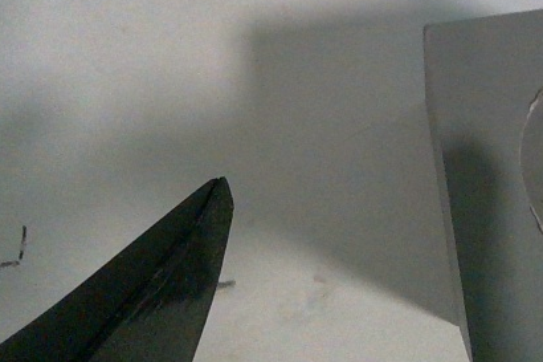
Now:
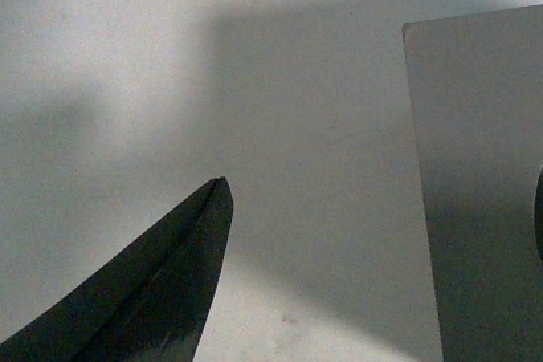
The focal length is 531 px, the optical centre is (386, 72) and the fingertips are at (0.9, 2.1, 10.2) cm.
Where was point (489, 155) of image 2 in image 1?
[487, 118]
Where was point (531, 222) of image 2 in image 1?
[519, 168]
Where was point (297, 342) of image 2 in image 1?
[325, 298]
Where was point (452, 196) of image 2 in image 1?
[461, 150]
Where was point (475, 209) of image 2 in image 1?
[479, 159]
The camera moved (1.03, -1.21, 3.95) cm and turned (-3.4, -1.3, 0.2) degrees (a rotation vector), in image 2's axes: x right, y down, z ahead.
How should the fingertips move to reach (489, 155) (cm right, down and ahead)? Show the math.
In image 1: (487, 118)
Lens distortion: small
With the camera's turn undone = (487, 118) rotated by (3.4, 1.3, -0.2) degrees = (499, 86)
Shift in y = 86 - 155 = -69 px
Pixels from centre = 86 - 72 = 14 px
Depth = (focal length * move down - pixels from centre * move ahead) / shift = (531 * (-1.21) - 14 * 3.95) / (-69) = (-642.51 - 55.3) / (-69) = -697.81 / (-69) = 10.1 cm
Right of the camera = (x - centre x) * depth / focal length = (489 - 386) * 10.1 / 531 = 2.0 cm
Down from the camera = (y - centre y) * depth / focal length = (155 - 72) * 10.1 / 531 = 1.6 cm
Offset = (right, down, depth) - fingertips = (2.0, 1.6, 10.1) - (0.9, 2.1, 10.2) = (1.1, -0.5, -0.1) cm
Between the fingers? yes
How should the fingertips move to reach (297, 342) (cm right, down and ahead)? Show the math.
In image 1: (325, 298)
Lens distortion: small
With the camera's turn undone = (325, 298) rotated by (3.4, 1.3, -0.2) degrees = (339, 261)
Shift in y = 261 - 342 = -81 px
Pixels from centre = 261 - 72 = 189 px
Depth = (focal length * move down - pixels from centre * move ahead) / shift = (531 * (-1.21) - 189 * 3.95) / (-81) = (-642.51 - 746.55) / (-81) = -1389.06 / (-81) = 17.1 cm
Right of the camera = (x - centre x) * depth / focal length = (297 - 386) * 17.1 / 531 = -2.9 cm
Down from the camera = (y - centre y) * depth / focal length = (342 - 72) * 17.1 / 531 = 8.7 cm
Offset = (right, down, depth) - fingertips = (-2.9, 8.7, 17.1) - (0.9, 2.1, 10.2) = (-3.8, 6.6, 6.9) cm
Between the fingers? no
